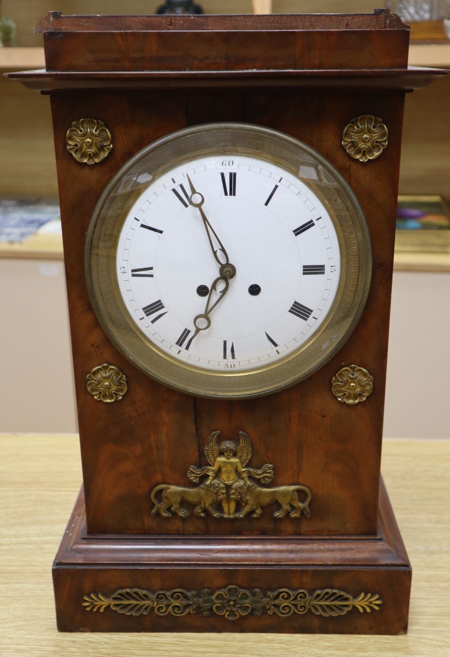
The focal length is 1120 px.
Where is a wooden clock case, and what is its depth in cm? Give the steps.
Position in the image: (180, 424)
Edges: (226, 19), (235, 631)
Apparent size = √((235 - 226)² + (631 - 19)²) = 612 px
Physical size ≈ 51.9 cm
Distance = focal length · physical size / apparent size = 1120 · 51.9 / 612 = 95.0 cm
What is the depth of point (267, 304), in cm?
91.0
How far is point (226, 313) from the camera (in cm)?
91.4
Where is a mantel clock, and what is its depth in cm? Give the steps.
Position in the image: (230, 318)
Edges: (225, 19), (234, 631)
Apparent size = √((234 - 225)² + (631 - 19)²) = 612 px
Physical size ≈ 50.1 cm
Distance = focal length · physical size / apparent size = 1120 · 50.1 / 612 = 91.7 cm
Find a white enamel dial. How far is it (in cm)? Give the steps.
Position in the image: (250, 242)
Edges: (116, 256), (339, 268)
Apparent size = √((339 - 116)² + (268 - 256)²) = 223 px
Physical size ≈ 18.0 cm
Distance = focal length · physical size / apparent size = 1120 · 18.0 / 223 = 90.4 cm
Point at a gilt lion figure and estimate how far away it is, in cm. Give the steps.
Position in the image: (272, 497)
Edges: (232, 496), (309, 501)
Apparent size = √((309 - 232)² + (501 - 496)²) = 77 px
Physical size ≈ 6.7 cm
Distance = focal length · physical size / apparent size = 1120 · 6.7 / 77 = 97.5 cm
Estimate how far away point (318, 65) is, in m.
0.857
